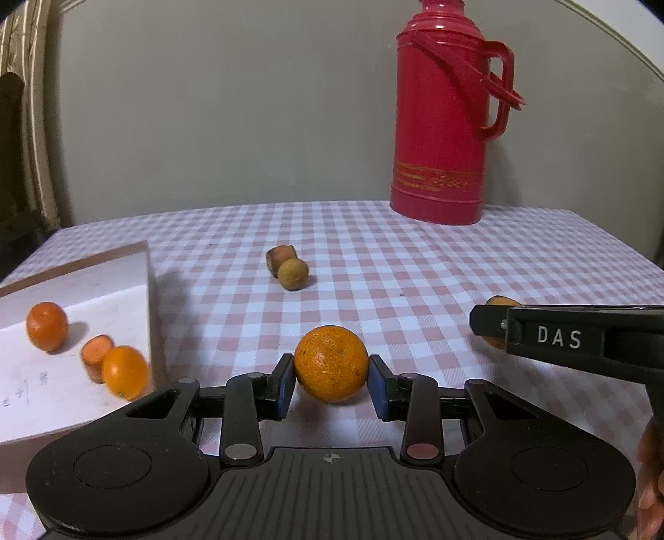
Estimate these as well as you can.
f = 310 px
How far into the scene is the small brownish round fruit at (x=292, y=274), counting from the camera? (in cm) I'd estimate 25.6 cm.
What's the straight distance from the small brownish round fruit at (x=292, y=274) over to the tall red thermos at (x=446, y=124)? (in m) Somewhere around 0.292 m.
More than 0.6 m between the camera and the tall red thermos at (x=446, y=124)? No
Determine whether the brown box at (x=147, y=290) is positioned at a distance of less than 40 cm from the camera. Yes
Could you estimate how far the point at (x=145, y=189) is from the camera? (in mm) That's 497 mm.
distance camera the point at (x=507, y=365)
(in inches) About 7.2 in.
